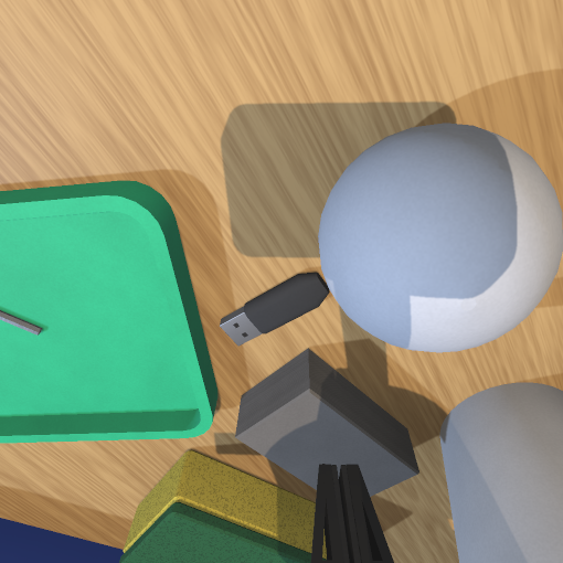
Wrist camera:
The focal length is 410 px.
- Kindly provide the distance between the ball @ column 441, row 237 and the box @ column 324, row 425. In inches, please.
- 3.9 in.
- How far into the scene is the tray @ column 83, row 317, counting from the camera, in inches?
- 6.1 in.
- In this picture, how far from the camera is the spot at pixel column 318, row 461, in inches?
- 6.5 in.
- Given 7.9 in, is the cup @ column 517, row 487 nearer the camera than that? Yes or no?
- Yes.
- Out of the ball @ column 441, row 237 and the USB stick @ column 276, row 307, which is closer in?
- The ball.
